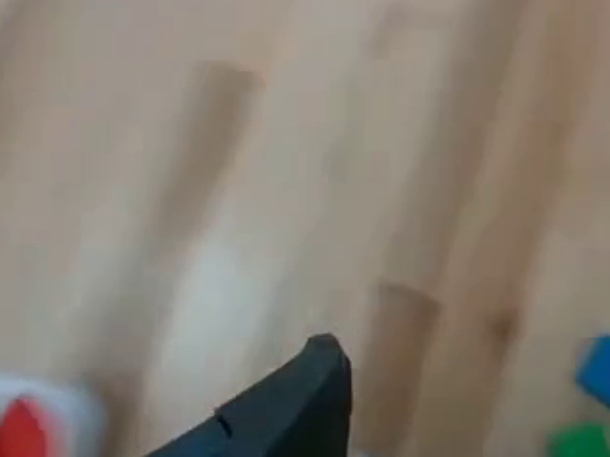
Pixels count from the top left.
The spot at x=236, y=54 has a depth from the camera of 355 mm.
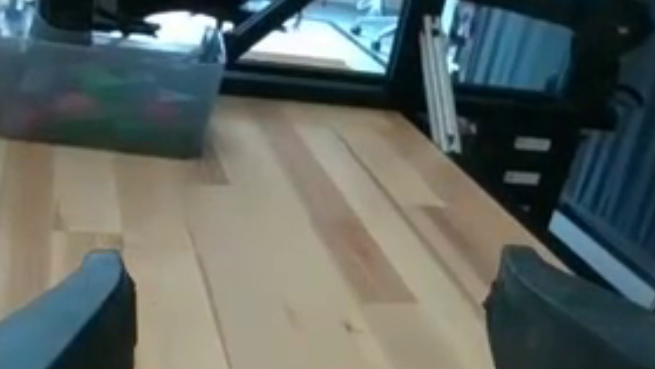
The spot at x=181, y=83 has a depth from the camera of 576 mm.
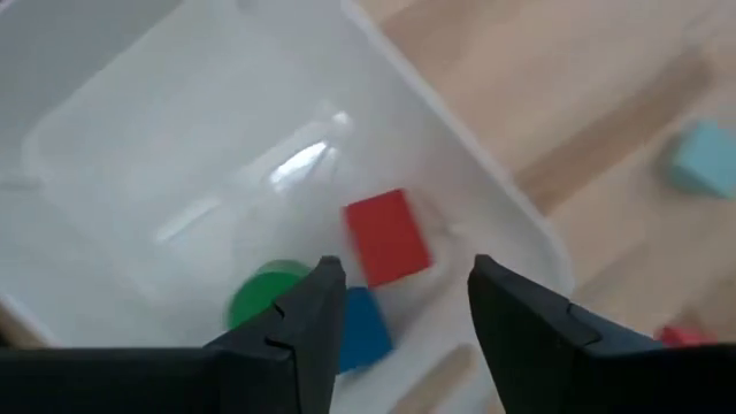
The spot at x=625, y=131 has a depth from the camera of 206 mm.
